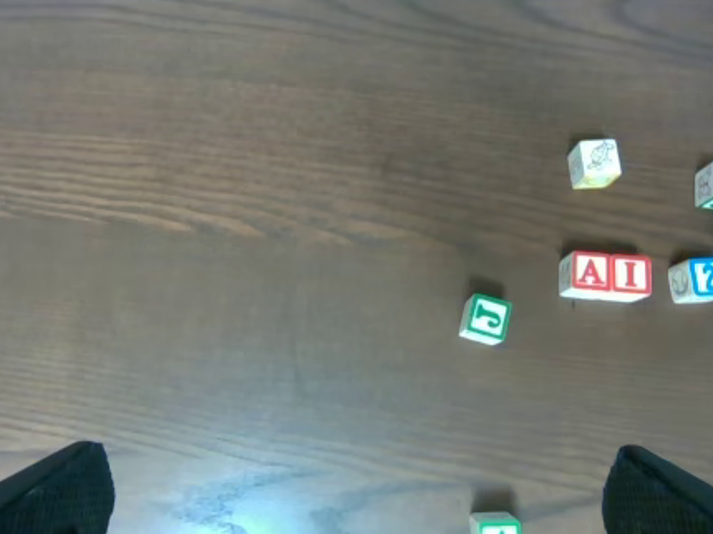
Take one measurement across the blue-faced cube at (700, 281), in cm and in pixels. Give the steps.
Physical size ≈ 3.1 cm
Edge pixels: (697, 259), (703, 300)
Size in pixels = √((703 - 697)² + (300 - 259)²) = 41 px
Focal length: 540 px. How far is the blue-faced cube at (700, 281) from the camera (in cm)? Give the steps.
Depth = focal length · physical size / size in pixels = 540 · 3.1 / 41 = 40.8 cm
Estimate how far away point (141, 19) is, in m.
0.50
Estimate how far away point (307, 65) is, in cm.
48.7
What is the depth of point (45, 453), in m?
0.42
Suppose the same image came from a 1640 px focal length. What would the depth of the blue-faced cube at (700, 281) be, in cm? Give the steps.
Depth = focal length · physical size / size in pixels = 1640 · 3.1 / 41 = 124.0 cm
